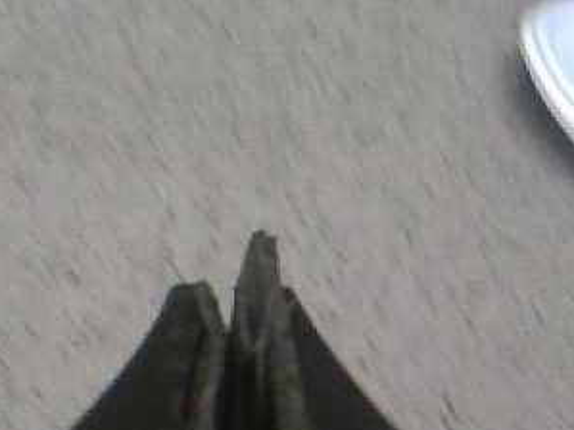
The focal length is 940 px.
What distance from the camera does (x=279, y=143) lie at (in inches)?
14.09

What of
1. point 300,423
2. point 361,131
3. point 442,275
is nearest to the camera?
point 300,423

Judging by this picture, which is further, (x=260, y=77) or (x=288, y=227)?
(x=260, y=77)

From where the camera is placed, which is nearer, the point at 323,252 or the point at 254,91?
the point at 323,252

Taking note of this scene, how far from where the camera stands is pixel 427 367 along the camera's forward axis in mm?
309

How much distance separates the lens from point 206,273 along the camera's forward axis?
0.33m

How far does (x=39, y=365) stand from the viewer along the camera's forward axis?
303mm

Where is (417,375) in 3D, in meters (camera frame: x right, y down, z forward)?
(0.041, 0.051, 0.308)

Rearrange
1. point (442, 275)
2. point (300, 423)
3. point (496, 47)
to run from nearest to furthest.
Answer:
1. point (300, 423)
2. point (442, 275)
3. point (496, 47)

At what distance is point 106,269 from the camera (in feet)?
1.06

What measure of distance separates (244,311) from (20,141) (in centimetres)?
25.7

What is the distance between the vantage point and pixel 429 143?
36.1cm

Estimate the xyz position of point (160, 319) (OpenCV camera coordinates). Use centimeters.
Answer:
(-1.5, 1.2, 11.2)

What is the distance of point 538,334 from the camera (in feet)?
1.04

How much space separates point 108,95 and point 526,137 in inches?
6.44

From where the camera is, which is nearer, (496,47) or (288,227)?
(288,227)

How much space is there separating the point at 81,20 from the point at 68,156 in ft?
0.24

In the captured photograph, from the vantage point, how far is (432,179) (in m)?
0.35

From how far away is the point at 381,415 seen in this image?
92 millimetres

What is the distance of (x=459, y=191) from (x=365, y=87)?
0.194 ft

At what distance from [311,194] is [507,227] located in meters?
0.07

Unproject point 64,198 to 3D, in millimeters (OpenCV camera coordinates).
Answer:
(-81, -6, 339)

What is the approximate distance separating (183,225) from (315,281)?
0.05m
